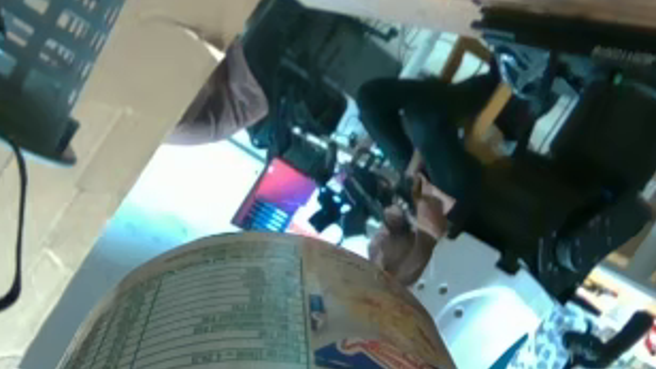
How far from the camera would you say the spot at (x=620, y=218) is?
44.0cm.

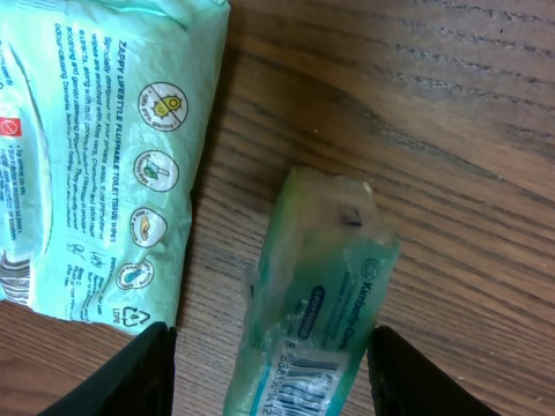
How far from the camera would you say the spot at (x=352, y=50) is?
11.0cm.

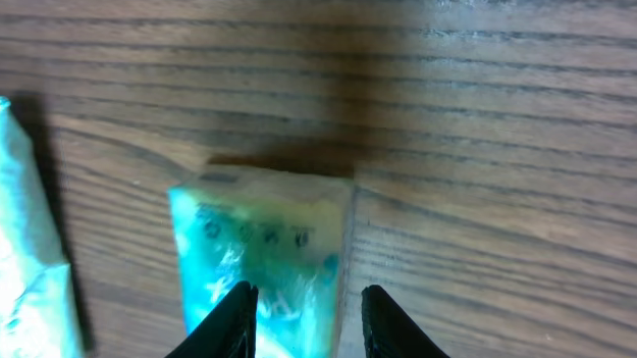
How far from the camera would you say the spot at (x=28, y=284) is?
12.4cm.

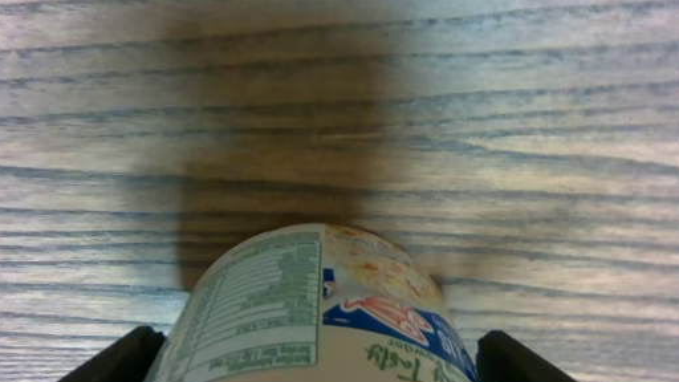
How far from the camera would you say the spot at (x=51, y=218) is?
10.1cm.

